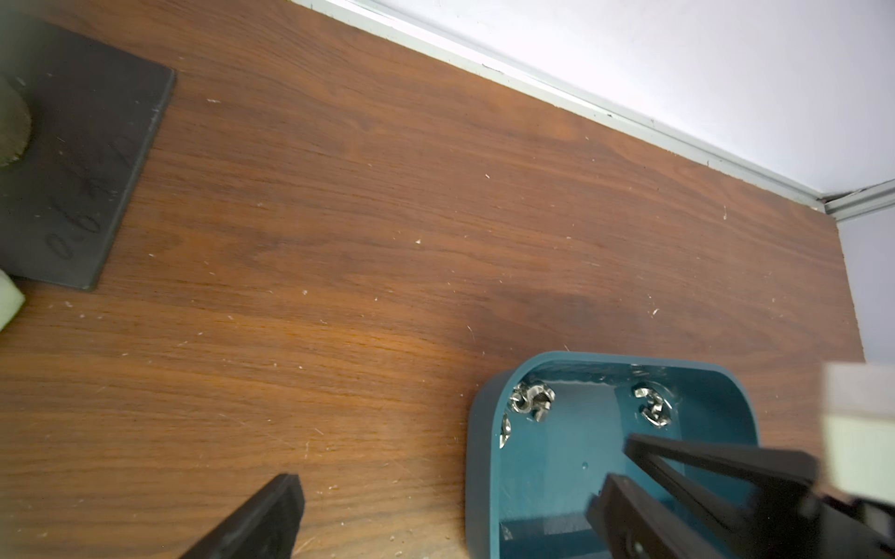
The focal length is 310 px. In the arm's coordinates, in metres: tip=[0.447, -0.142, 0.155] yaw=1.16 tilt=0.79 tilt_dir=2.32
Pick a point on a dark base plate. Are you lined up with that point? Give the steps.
Dark base plate: at (97, 145)
Going straight down, the gripper lands at: (374, 428)
Gap right in the picture: about -0.173 m
Gap up in the picture: about 0.159 m
Picture right, in the arm's axes = (cos(yaw), sin(yaw)) = (cos(1.16), sin(1.16)) = (0.399, 0.917)
Picture up, in the arm's axes = (-sin(yaw), cos(yaw)) = (-0.917, 0.399)
Move = gap right * picture right + gap up * picture up = -0.173 * (0.399, 0.917) + 0.159 * (-0.917, 0.399) = (-0.215, -0.095) m
Goal = tip + move = (0.447, -0.142) + (-0.215, -0.095) = (0.232, -0.237) m
Length of the move = sqrt((-0.215)^2 + (-0.095)^2) = 0.235 m
Lined up (within 0.02 m)? 0.235 >= 0.02, so no
